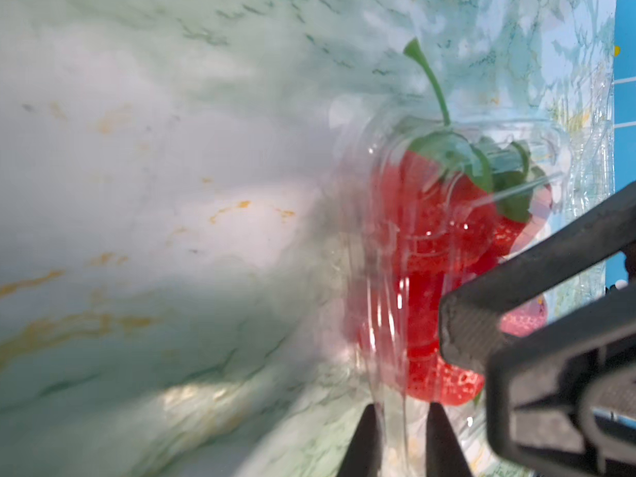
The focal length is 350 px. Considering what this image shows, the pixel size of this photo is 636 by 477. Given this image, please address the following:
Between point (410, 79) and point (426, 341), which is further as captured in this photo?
point (410, 79)

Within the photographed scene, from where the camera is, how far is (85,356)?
7.7 centimetres

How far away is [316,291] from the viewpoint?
108 millimetres

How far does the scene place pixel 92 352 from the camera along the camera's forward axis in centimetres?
7.8

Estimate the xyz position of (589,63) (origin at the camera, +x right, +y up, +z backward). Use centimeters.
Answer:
(25.2, 15.4, -27.3)

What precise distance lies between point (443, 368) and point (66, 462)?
8.7 cm

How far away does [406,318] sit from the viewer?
4.13 inches

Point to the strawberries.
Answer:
[426,258]

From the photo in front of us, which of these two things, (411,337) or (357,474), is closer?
(357,474)

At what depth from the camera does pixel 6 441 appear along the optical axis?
73 mm

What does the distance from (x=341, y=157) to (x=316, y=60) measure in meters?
0.027

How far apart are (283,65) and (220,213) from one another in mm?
40

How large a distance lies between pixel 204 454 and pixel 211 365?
20 mm

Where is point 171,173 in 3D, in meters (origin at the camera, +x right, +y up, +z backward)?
(-0.030, 0.013, -0.082)

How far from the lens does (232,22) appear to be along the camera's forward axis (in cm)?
8.6

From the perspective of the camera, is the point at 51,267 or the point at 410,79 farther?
the point at 410,79

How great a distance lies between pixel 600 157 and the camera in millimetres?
333

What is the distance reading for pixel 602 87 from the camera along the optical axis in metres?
0.314
